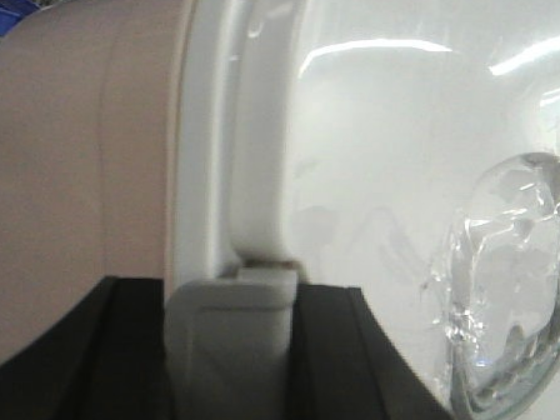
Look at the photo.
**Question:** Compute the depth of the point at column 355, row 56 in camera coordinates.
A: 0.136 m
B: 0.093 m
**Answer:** A

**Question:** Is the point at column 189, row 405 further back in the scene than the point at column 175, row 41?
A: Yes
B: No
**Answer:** B

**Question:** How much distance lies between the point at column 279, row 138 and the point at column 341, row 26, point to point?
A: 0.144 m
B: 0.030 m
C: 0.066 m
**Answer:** B

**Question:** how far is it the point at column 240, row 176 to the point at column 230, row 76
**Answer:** 0.019 m

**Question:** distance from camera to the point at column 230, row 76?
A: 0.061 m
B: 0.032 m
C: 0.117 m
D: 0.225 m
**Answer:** C

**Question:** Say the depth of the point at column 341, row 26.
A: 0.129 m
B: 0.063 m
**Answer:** A

